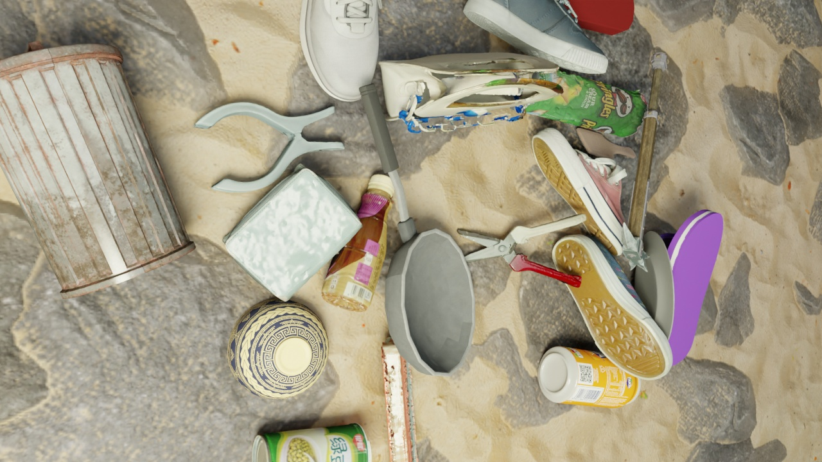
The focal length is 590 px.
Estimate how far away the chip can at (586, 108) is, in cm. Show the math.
Edges: (534, 77), (647, 106)
Physical span across the view ≈ 17.1 cm
Span in the image = √((647 - 534)² + (106 - 77)²) = 117 px
Distance from the camera = focal length · physical span / span in the image = 590 · 17.1 / 117 = 86.2 cm
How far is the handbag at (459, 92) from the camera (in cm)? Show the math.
Edges: (385, 105), (558, 84)
Physical span across the view ≈ 20.7 cm
Span in the image = √((558 - 385)² + (105 - 84)²) = 174 px
Distance from the camera = focal length · physical span / span in the image = 590 · 20.7 / 174 = 70.2 cm
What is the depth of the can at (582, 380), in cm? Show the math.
Edges: (538, 373), (640, 383)
Physical span across the view ≈ 15.0 cm
Span in the image = √((640 - 538)² + (383 - 373)²) = 102 px
Distance from the camera = focal length · physical span / span in the image = 590 · 15.0 / 102 = 86.8 cm
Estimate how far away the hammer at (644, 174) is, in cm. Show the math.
Edges: (655, 51), (632, 269)
Physical span across the view ≈ 31.1 cm
Span in the image = √((655 - 632)² + (269 - 51)²) = 219 px
Distance from the camera = focal length · physical span / span in the image = 590 · 31.1 / 219 = 83.8 cm
